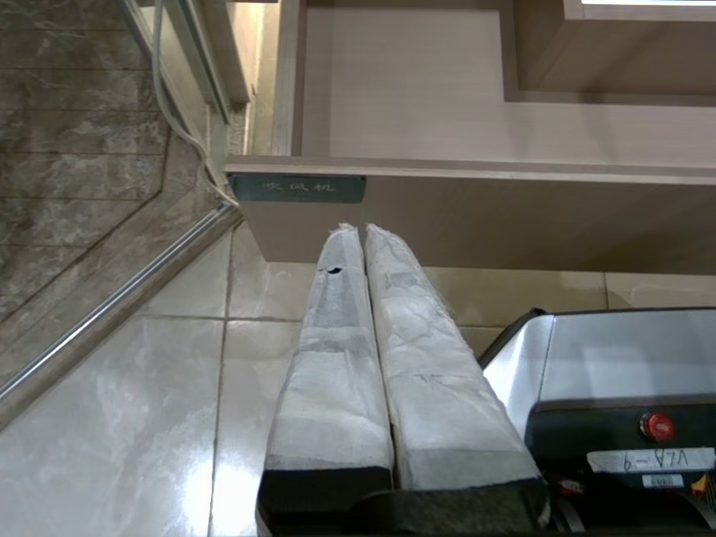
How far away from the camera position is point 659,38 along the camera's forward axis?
1.105ft

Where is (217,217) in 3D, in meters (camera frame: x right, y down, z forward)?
(-0.141, -0.051, 0.509)

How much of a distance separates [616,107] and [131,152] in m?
0.448

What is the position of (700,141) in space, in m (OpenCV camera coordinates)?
(0.243, -0.091, 0.393)

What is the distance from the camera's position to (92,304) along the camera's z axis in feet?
1.578

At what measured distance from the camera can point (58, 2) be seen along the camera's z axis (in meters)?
0.569

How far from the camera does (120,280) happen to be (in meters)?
0.487

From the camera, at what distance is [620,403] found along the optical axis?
350mm

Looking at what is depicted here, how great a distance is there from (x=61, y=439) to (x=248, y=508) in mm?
185

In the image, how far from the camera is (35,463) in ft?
1.490

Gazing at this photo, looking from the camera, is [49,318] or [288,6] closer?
[288,6]

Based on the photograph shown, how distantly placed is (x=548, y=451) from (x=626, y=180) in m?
0.185

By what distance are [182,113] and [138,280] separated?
0.646 feet

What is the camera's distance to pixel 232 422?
476 mm

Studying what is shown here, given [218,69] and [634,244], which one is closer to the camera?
[634,244]

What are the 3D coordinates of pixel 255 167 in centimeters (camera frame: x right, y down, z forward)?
(-4.5, -4.4, 22.2)

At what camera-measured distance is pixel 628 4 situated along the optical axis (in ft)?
1.052

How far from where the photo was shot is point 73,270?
1.605ft

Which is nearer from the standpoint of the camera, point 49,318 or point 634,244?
point 634,244

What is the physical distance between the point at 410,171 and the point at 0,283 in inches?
17.91

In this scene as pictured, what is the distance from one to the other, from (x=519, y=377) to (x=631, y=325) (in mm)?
86
